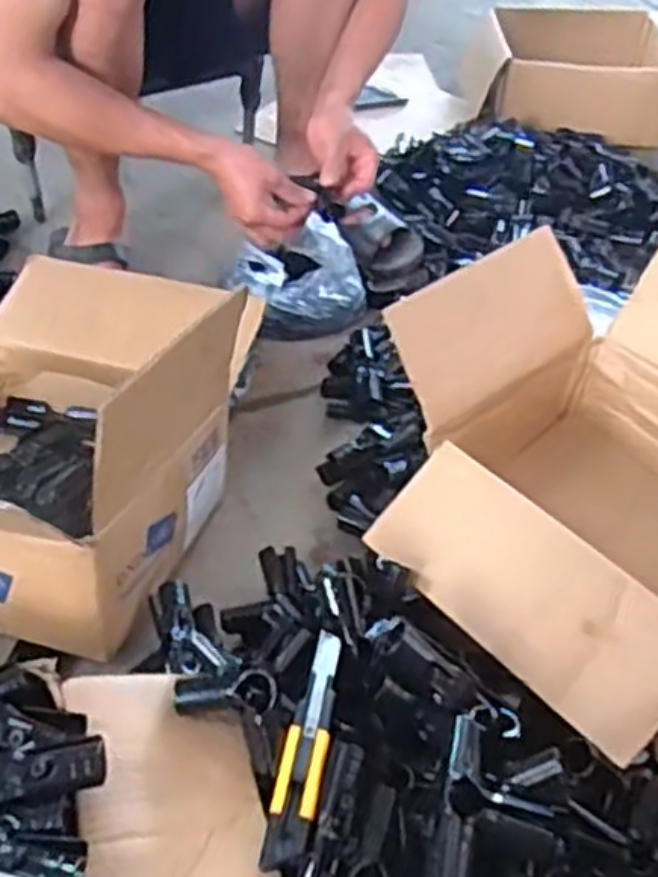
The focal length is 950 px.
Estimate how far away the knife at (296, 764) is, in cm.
71.2
